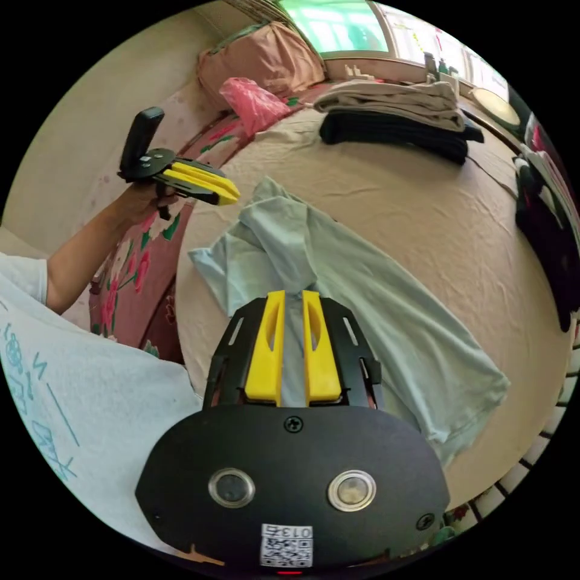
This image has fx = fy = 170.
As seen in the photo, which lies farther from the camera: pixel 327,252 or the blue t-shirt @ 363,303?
Pixel 327,252.
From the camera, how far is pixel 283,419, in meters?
0.046m.
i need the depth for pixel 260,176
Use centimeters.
37.3cm.
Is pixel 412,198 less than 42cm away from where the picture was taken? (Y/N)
Y.
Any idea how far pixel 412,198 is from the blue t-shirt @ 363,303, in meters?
0.222m.
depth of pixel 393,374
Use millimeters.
185mm.
